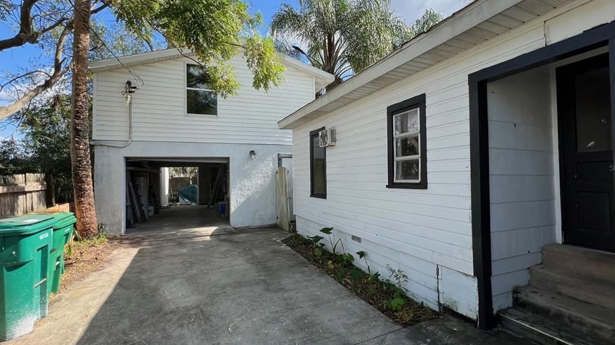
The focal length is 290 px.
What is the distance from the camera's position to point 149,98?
25.9 feet

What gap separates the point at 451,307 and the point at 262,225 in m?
6.47

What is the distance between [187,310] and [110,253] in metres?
3.64

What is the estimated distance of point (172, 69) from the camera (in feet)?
26.8

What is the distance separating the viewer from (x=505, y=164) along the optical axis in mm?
2986

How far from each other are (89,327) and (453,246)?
3870 mm

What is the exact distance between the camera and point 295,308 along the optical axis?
346cm

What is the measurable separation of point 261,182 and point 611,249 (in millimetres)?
7502

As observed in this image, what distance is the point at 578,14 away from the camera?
6.81ft

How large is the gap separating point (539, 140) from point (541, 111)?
320mm

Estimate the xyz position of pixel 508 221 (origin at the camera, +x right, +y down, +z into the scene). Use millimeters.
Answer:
(2028, 498, 2989)

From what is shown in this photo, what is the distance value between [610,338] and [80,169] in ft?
27.7

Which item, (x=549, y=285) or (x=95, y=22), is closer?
(x=549, y=285)

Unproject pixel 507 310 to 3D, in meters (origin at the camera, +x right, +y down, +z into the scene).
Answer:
(1.97, 1.36, 2.93)

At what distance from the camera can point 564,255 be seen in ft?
9.73

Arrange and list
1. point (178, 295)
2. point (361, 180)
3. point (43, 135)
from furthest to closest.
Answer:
point (43, 135), point (361, 180), point (178, 295)

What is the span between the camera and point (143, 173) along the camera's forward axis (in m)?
10.7

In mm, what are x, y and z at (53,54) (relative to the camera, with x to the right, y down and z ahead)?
(-8369, -3884, 9468)

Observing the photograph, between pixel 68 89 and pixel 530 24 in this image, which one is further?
pixel 68 89

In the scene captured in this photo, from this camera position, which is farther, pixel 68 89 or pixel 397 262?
pixel 68 89

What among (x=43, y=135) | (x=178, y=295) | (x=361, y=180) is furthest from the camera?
(x=43, y=135)

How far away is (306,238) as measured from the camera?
6723 millimetres

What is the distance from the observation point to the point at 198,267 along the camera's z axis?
5062mm
